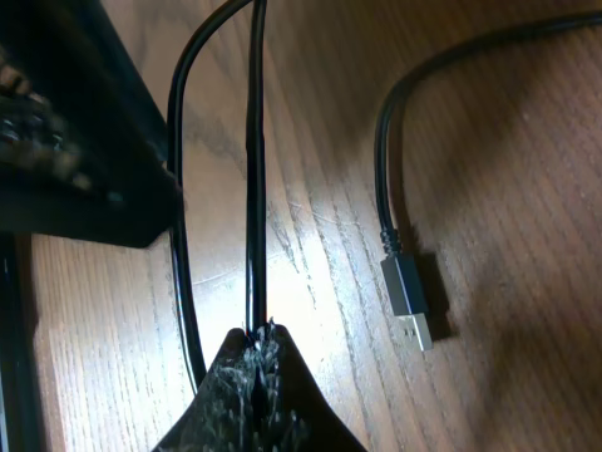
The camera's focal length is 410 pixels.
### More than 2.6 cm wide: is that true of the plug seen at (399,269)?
no

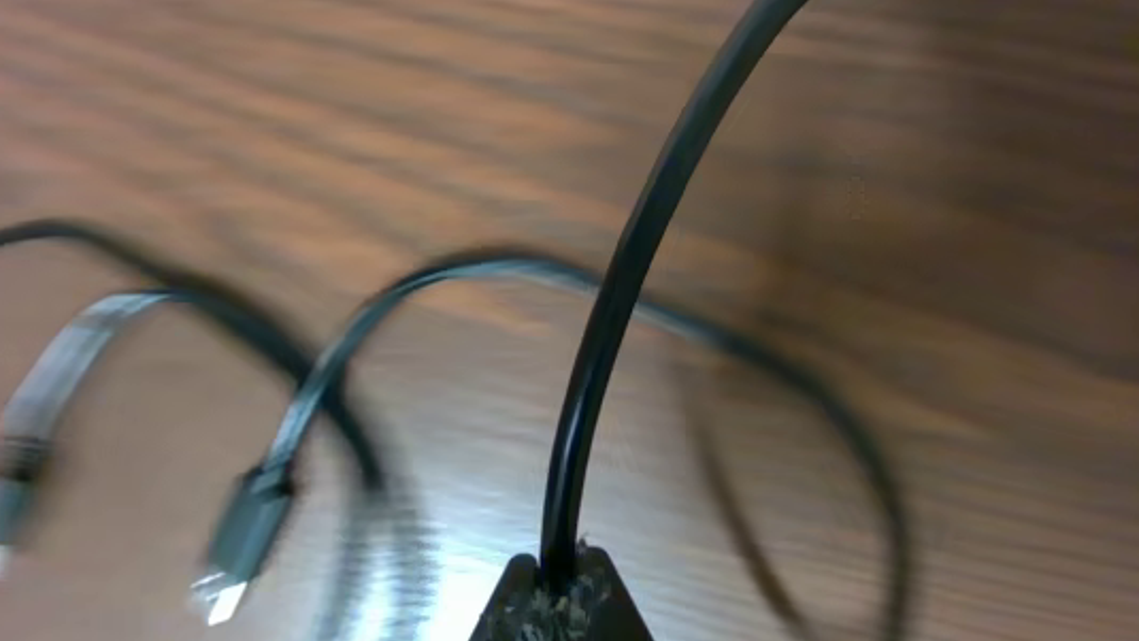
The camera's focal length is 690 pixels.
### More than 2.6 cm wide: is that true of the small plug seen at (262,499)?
no

